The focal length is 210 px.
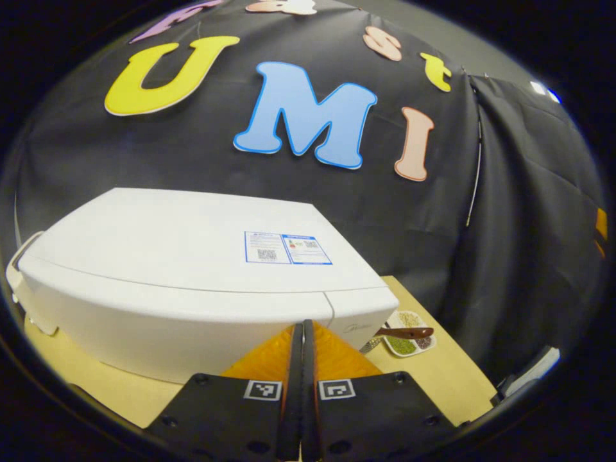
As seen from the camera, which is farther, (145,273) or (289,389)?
(145,273)

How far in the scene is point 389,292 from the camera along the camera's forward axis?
0.603 ft

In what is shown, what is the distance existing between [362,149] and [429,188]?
32.9cm

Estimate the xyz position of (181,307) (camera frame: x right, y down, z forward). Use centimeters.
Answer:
(-8.7, 6.0, 11.3)

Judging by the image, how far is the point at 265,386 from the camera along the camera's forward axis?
5.9cm

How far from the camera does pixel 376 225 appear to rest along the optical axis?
0.65 m

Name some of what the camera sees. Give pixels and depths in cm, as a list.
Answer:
- microwave [192,282]: 13.8 cm

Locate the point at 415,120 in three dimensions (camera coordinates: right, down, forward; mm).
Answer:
(378, -439, 544)

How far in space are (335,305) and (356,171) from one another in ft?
1.64

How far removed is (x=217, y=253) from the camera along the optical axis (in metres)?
0.18

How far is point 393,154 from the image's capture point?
574 millimetres

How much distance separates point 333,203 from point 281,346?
0.52 m

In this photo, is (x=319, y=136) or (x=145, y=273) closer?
(x=145, y=273)

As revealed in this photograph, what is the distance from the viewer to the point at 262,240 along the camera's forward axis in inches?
8.94

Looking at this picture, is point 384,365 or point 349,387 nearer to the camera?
point 349,387

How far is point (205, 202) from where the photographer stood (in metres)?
0.29

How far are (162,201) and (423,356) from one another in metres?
0.67

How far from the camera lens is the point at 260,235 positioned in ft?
0.78
